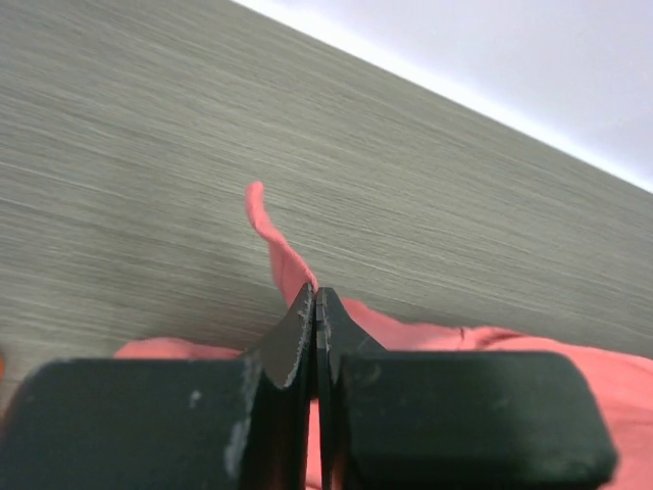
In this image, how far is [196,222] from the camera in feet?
0.997

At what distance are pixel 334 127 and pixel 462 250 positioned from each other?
0.562ft

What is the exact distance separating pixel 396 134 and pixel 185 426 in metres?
0.398

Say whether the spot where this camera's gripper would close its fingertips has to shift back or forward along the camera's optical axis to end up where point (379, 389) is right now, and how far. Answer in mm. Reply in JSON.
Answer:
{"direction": "back", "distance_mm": 116}

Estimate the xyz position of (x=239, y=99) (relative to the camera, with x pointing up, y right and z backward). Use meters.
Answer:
(0.128, -0.076, -0.346)

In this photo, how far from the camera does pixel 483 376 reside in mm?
34

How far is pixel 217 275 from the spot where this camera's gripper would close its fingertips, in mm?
169

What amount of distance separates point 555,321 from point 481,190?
155 mm

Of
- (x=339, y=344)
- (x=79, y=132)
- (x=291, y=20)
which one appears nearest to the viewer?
(x=339, y=344)

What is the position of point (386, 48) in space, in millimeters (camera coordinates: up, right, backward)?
(203, 60, -407)

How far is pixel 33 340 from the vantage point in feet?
0.811

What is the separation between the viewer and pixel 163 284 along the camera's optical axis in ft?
0.932

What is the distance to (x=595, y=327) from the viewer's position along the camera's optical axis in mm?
430

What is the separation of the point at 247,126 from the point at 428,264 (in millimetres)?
203

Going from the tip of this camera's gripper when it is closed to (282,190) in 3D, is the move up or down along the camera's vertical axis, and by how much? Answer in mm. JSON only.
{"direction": "up", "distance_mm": 66}

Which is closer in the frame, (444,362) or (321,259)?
(444,362)

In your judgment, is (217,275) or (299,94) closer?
(217,275)

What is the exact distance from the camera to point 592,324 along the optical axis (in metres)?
0.429

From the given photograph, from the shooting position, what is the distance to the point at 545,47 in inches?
14.82

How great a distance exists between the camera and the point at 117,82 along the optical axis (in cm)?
31.1

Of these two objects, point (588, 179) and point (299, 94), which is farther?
point (588, 179)

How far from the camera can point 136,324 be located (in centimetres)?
27.1

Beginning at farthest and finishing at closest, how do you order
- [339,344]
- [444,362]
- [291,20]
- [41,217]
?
[291,20], [41,217], [339,344], [444,362]

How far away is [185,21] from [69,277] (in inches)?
9.32

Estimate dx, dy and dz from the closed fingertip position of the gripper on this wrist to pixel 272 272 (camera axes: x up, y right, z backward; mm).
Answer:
(-1, -38, -158)

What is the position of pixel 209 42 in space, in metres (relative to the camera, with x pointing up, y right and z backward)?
(0.180, -0.104, -0.350)

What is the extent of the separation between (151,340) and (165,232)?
0.256ft
